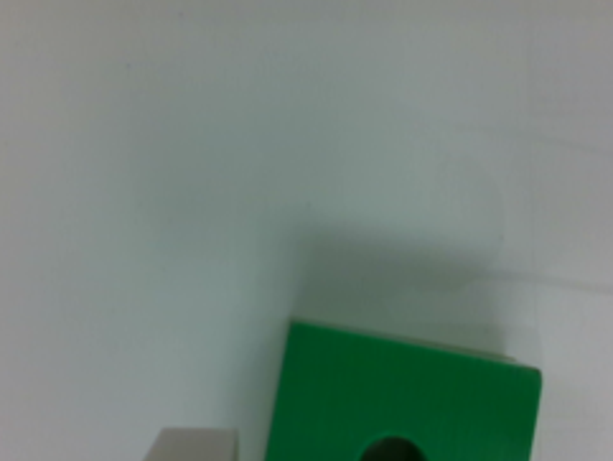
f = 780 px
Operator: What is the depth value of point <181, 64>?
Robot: I'd estimate 20.8 centimeters.
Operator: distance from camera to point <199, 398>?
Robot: About 20.4 centimeters from the camera.
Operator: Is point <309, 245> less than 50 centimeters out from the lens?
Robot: Yes.
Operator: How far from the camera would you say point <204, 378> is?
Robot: Close to 20.4 centimeters.
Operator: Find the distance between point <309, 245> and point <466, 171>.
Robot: It's about 4.6 centimeters.
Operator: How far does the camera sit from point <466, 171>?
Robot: It's 21.0 centimeters away.
